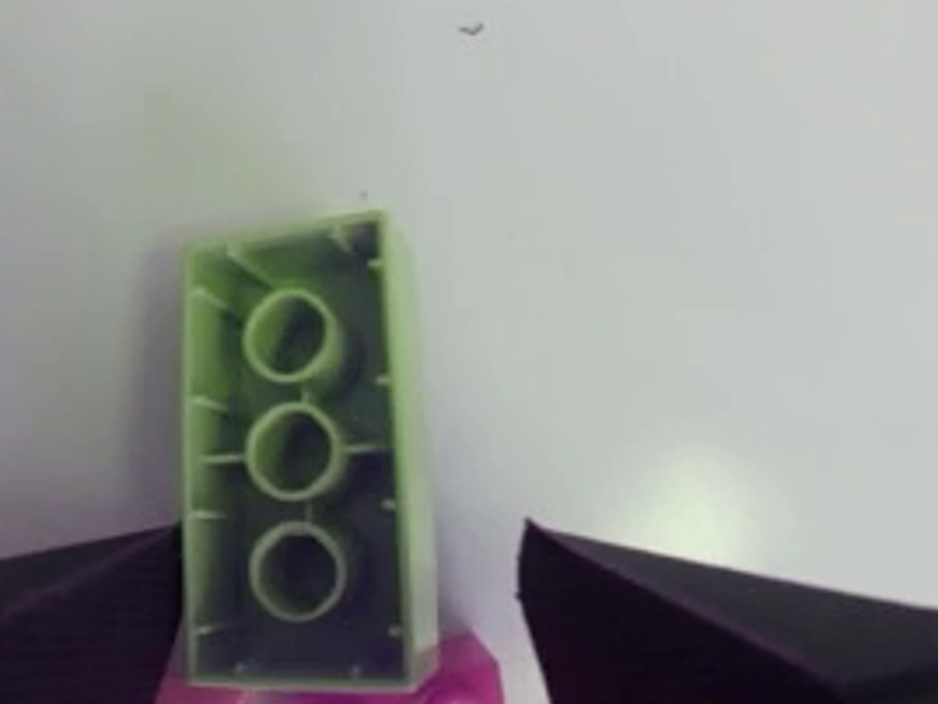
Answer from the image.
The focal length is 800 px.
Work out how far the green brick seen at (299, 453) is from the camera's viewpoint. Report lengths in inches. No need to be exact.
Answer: 4 inches.
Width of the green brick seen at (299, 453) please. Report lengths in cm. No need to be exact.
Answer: 3 centimetres.
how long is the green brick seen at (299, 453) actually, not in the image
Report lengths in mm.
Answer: 65 millimetres.
